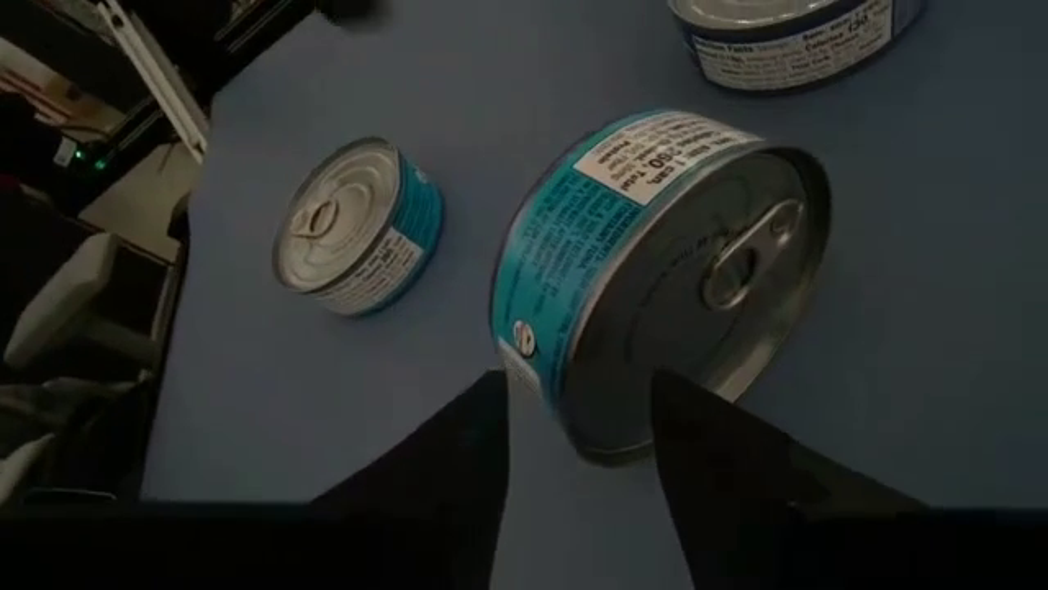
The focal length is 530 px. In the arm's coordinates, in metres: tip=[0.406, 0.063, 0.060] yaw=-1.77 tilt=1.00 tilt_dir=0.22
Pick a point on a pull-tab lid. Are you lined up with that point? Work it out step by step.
Pull-tab lid: pixel (688, 354)
Where the gripper would land if lowered straight down: (578, 388)
Gap right in the picture: about 0.017 m
Gap up in the picture: about 0.014 m
Picture right, in the arm's axes = (cos(yaw), sin(yaw)) = (cos(-1.77), sin(-1.77)) = (-0.198, -0.980)
Picture up, in the arm's axes = (-sin(yaw), cos(yaw)) = (0.980, -0.198)
Move = gap right * picture right + gap up * picture up = 0.017 * (-0.198, -0.980) + 0.014 * (0.980, -0.198) = (0.010, -0.019) m
Goal = tip + move = (0.406, 0.063) + (0.010, -0.019) = (0.416, 0.044) m
Length of the move = sqrt(0.010^2 + (-0.019)^2) = 0.021 m
Lined up (within 0.02 m)? 0.021 >= 0.02, so no
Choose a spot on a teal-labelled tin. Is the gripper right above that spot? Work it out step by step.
Teal-labelled tin: pixel (672, 281)
Where the gripper would land if lowered straight down: (578, 388)
Gap right in the picture: about 0.022 m
Gap up in the picture: about 0.020 m
Picture right, in the arm's axes = (cos(yaw), sin(yaw)) = (cos(-1.77), sin(-1.77)) = (-0.198, -0.980)
Picture up, in the arm's axes = (-sin(yaw), cos(yaw)) = (0.980, -0.198)
Move = gap right * picture right + gap up * picture up = 0.022 * (-0.198, -0.980) + 0.020 * (0.980, -0.198) = (0.015, -0.026) m
Goal = tip + move = (0.406, 0.063) + (0.015, -0.026) = (0.421, 0.037) m
Length of the move = sqrt(0.015^2 + (-0.026)^2) = 0.030 m
Lined up (within 0.02 m)? 0.030 >= 0.02, so no
